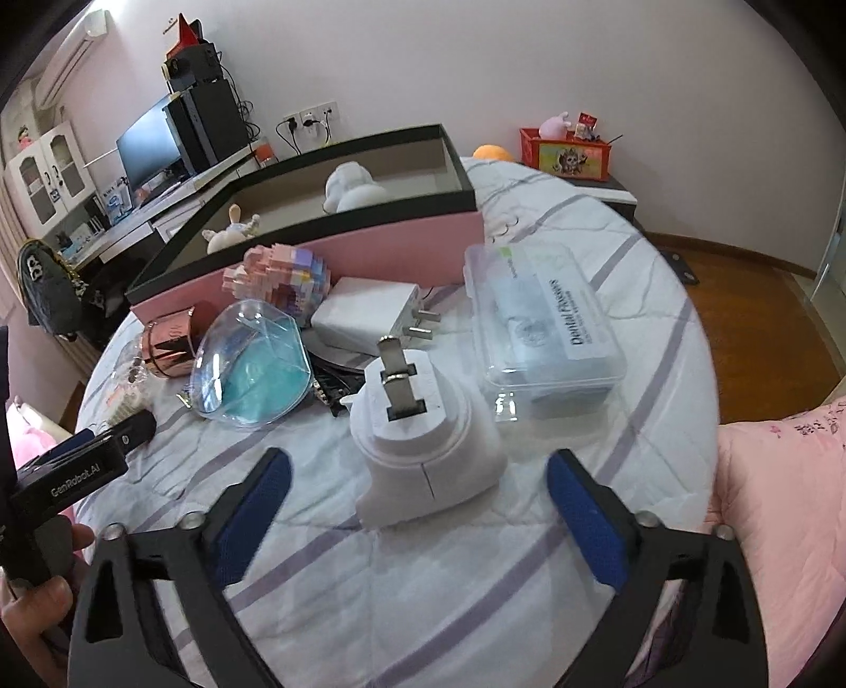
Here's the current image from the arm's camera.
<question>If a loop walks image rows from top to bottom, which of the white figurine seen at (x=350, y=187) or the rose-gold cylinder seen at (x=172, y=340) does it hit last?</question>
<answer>the rose-gold cylinder</answer>
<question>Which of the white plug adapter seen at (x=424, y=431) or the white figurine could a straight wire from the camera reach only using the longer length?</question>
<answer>the white figurine</answer>
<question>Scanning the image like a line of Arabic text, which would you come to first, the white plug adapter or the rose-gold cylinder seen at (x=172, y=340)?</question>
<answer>the white plug adapter</answer>
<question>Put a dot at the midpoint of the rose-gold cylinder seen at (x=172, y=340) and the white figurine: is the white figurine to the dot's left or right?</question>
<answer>right</answer>
